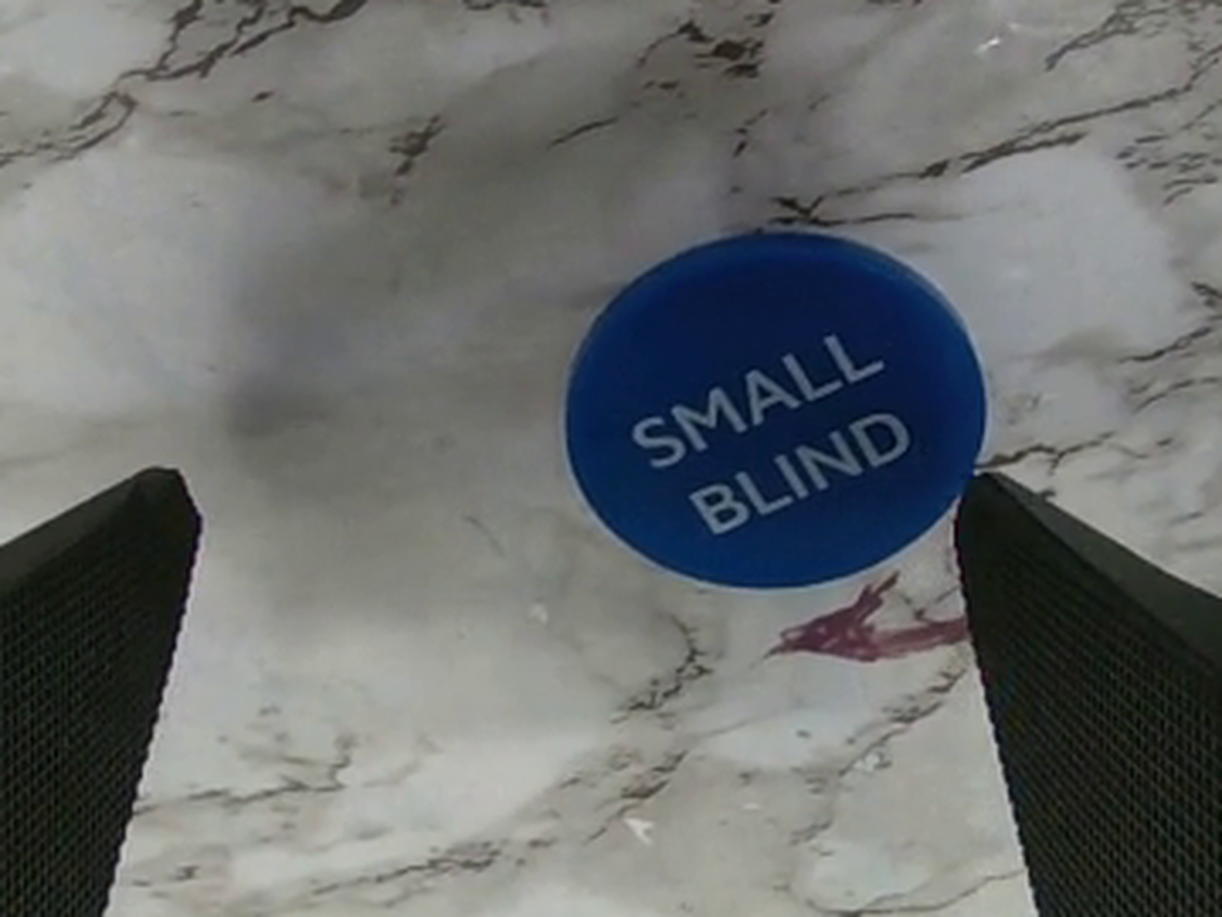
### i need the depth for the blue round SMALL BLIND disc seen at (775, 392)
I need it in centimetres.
The depth of the blue round SMALL BLIND disc seen at (775, 392) is 15.3 cm.

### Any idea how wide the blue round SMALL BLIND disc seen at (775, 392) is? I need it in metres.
A grasp on the blue round SMALL BLIND disc seen at (775, 392) requires a jaw opening of about 0.048 m.

